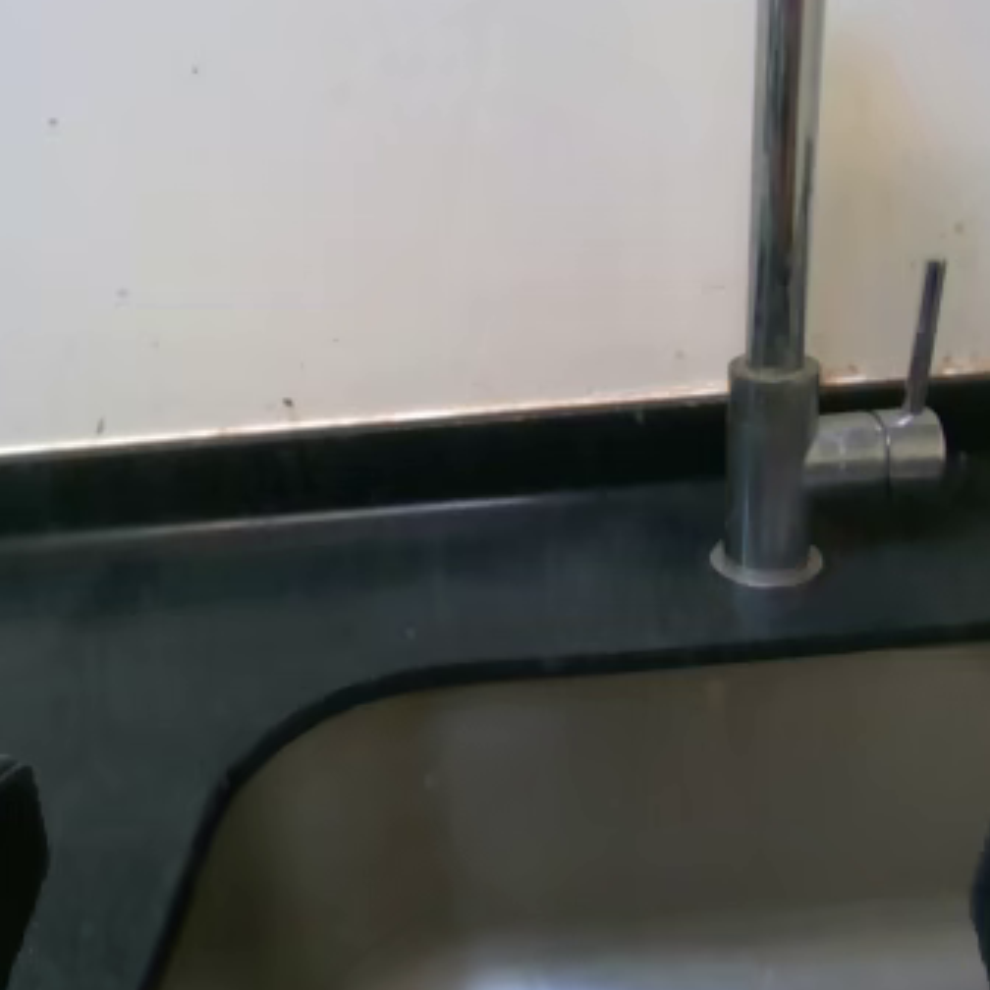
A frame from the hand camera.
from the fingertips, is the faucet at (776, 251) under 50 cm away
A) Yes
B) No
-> A
